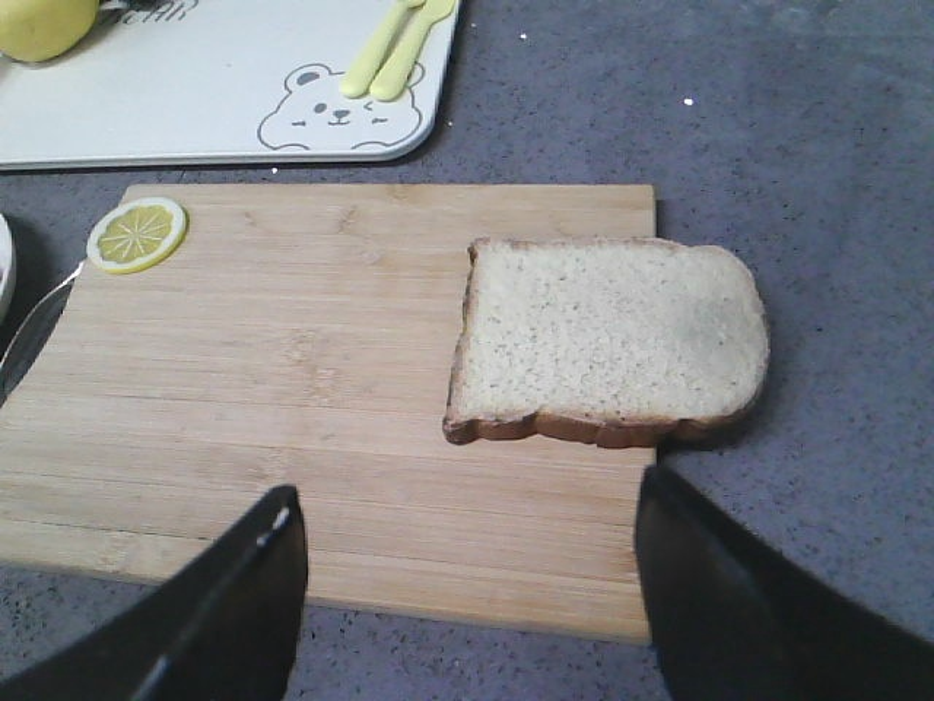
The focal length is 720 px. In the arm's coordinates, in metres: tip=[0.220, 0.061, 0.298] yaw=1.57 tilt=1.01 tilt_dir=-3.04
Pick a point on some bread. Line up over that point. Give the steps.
Bread: at (631, 342)
Spot straight below the gripper: below the image
Error right in the image ≈ 0.045 m
Error up in the image ≈ 0.147 m
Image right, in the arm's axes = (cos(yaw), sin(yaw)) = (cos(1.57), sin(1.57)) = (0.001, 1.000)
Image up, in the arm's axes = (-sin(yaw), cos(yaw)) = (-1.000, 0.001)
Move = error right × image right + error up × image up = 0.045 × (0.001, 1.000) + 0.147 × (-1.000, 0.001) = (-0.147, 0.045) m
Goal = tip + move = (0.220, 0.061) + (-0.147, 0.045) = (0.073, 0.106) m
Length of the move = √((-0.147)² + 0.045²) = 0.154 m
Already lined up (within 0.02 m)? 0.154 ≥ 0.02, so no
